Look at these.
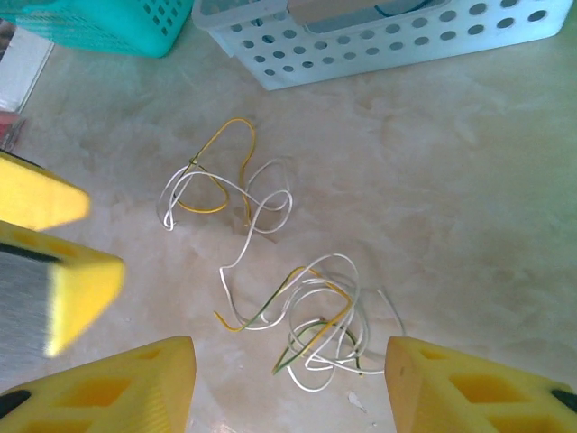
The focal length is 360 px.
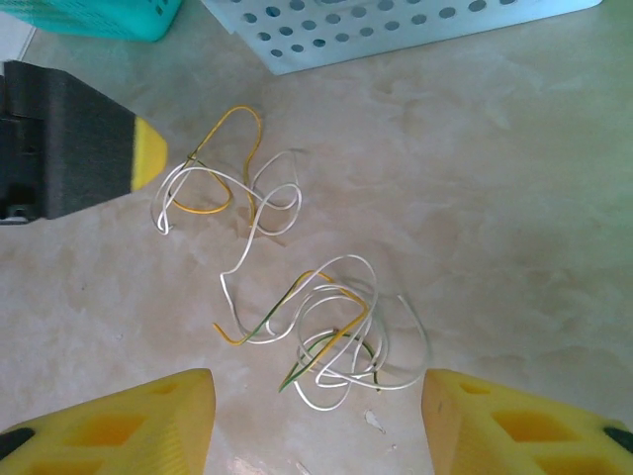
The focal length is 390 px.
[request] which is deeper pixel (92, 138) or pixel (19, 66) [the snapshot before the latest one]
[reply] Pixel (19, 66).
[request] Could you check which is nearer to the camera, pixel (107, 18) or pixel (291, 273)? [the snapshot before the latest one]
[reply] Pixel (291, 273).
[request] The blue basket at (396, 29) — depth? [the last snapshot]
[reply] Approx. 8.6 inches.
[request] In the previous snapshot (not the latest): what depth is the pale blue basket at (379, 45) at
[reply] Approx. 8.6 inches.
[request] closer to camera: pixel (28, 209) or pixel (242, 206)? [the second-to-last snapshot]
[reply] Pixel (28, 209).
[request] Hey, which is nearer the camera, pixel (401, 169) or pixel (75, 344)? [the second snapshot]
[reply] Pixel (401, 169).
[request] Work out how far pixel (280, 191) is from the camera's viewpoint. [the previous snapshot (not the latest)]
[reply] Approx. 9.8 inches.
